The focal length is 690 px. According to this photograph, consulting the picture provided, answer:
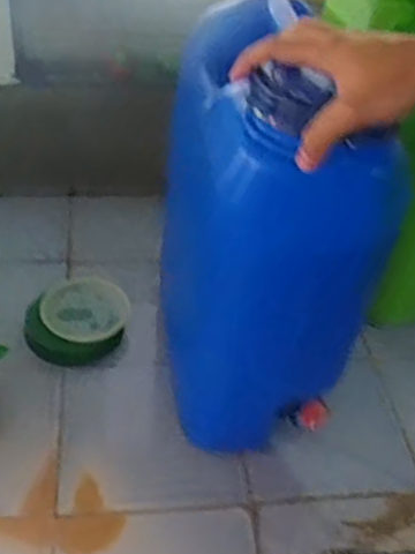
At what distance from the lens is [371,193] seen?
1.829 feet

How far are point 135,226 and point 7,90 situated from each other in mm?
276

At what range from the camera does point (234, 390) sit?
29.44 inches

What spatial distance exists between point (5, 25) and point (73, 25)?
9.4 cm

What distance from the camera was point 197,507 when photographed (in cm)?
72.8

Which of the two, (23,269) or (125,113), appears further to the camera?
(125,113)

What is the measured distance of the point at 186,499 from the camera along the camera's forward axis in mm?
732

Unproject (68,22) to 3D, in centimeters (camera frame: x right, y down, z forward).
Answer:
(-19.8, -36.2, 97.7)

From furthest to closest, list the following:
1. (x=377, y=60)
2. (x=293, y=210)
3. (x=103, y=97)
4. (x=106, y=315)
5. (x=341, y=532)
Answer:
(x=103, y=97) > (x=106, y=315) > (x=341, y=532) > (x=293, y=210) > (x=377, y=60)

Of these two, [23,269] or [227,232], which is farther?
[23,269]

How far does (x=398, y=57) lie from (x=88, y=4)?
0.627 metres

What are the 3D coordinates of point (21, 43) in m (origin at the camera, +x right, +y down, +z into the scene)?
(-0.266, -0.334, 0.982)

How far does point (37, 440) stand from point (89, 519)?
11.3 centimetres

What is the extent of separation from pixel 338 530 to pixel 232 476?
122mm

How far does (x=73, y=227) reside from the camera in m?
1.075

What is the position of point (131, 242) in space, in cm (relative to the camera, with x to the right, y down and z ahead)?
(-11.4, -5.2, 104.9)

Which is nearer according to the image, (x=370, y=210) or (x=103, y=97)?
(x=370, y=210)

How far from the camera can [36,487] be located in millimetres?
727

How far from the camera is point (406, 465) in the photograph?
31.55 inches

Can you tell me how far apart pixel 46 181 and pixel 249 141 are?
637mm

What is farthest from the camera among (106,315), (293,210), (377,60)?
(106,315)

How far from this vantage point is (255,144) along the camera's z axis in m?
0.535

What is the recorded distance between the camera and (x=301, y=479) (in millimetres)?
766
